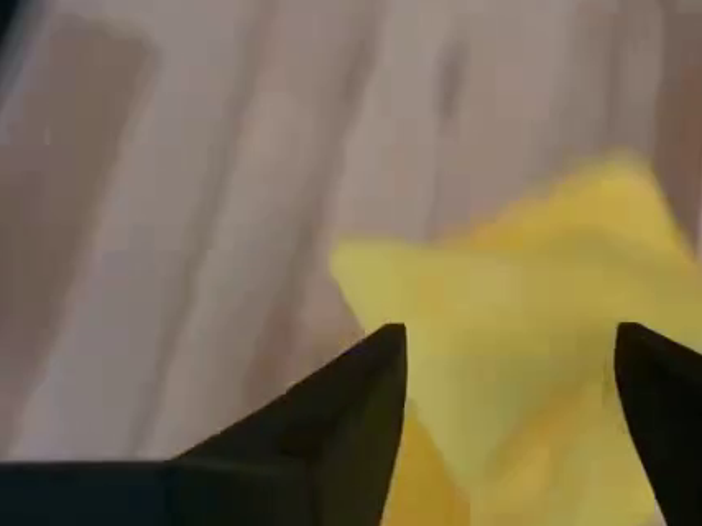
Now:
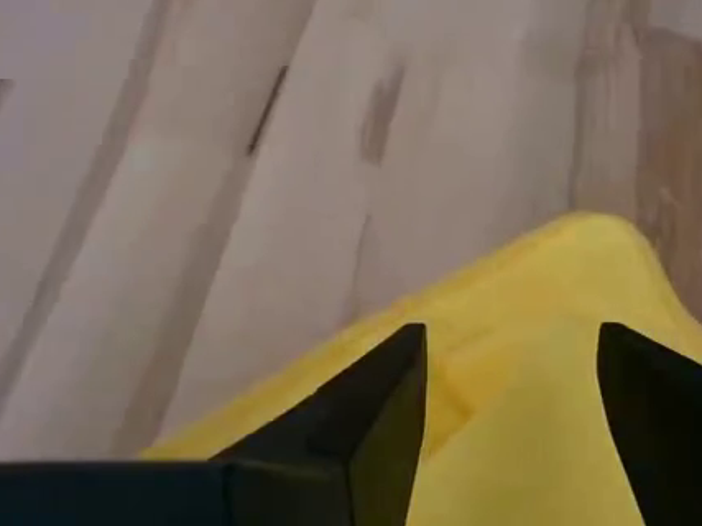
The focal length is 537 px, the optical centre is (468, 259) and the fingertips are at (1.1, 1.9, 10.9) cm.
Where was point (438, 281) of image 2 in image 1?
[496, 217]
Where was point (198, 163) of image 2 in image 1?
[309, 117]
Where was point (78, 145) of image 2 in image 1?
[217, 101]
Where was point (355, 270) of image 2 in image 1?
[435, 202]
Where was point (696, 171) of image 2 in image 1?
out of view
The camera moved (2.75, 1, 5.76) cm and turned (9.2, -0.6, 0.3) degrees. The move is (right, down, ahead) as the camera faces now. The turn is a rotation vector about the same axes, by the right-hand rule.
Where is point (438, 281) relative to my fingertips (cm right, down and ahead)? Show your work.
Same point in image 1: (496, 217)
Lens distortion: small
Corrected for the turn = (496, 217) rotated by (-9.2, 0.6, -0.3) degrees = (502, 303)
Parallax in x = 502 - 438 = 64 px
Pixels from centre = 502 - 468 = 34 px
Depth = (focal length * move right - pixels from centre * move ahead) / parallax = (537 * 2.75 - 34 * 5.76) / 64 = (1476.75 - 195.84) / 64 = 1280.91 / 64 = 20.0 cm
Right of the camera = (x - centre x) * depth / focal length = (438 - 468) * 20.0 / 537 = -1.1 cm
Down from the camera = (y - centre y) * depth / focal length = (281 - 259) * 20.0 / 537 = 0.8 cm
From the fingertips = (right, down, depth) - fingertips = (-1.1, 0.8, 20.0) - (1.1, 1.9, 10.9) = (-2.2, -1.1, 9.1) cm
Between the fingers? no
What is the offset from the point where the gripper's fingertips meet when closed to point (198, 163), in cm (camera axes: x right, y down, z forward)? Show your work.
Same point in image 1: (309, 117)
Lens distortion: small
Corrected for the turn = (309, 117) rotated by (-9.2, 0.6, -0.3) degrees = (319, 207)
Parallax in x = 319 - 198 = 121 px
Pixels from centre = 319 - 468 = -149 px
Depth = (focal length * move right - pixels from centre * move ahead) / parallax = (537 * 2.75 - (-149) * 5.76) / 121 = (1476.75 - (-858.24)) / 121 = 2334.99 / 121 = 19.3 cm
Right of the camera = (x - centre x) * depth / focal length = (198 - 468) * 19.3 / 537 = -9.7 cm
Down from the camera = (y - centre y) * depth / focal length = (163 - 259) * 19.3 / 537 = -3.5 cm
From the fingertips = (right, down, depth) - fingertips = (-9.7, -3.5, 19.3) - (1.1, 1.9, 10.9) = (-10.8, -5.4, 8.4) cm
Between the fingers? no
